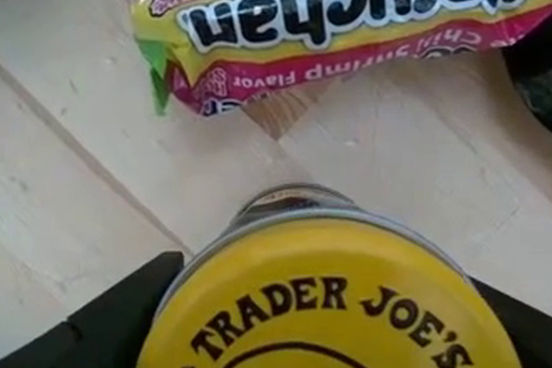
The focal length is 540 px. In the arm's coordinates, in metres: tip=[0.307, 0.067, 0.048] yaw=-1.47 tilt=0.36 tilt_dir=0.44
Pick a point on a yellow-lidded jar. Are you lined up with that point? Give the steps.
Yellow-lidded jar: at (328, 348)
Where the gripper would land: (302, 278)
Gap right in the picture ≈ 0.004 m
Gap up in the picture ≈ 0.001 m
Picture right, in the arm's axes = (cos(yaw), sin(yaw)) = (cos(-1.47), sin(-1.47)) = (0.101, -0.995)
Picture up, in the arm's axes = (-sin(yaw), cos(yaw)) = (0.995, 0.101)
Move = gap right × picture right + gap up × picture up = 0.004 × (0.101, -0.995) + 0.001 × (0.995, 0.101) = (0.001, -0.004) m
Goal = tip + move = (0.307, 0.067) + (0.001, -0.004) = (0.308, 0.063) m
Length of the move = √(0.001² + (-0.004)²) = 0.004 m
Lined up (within 0.02 m)? 0.004 < 0.02, so yes
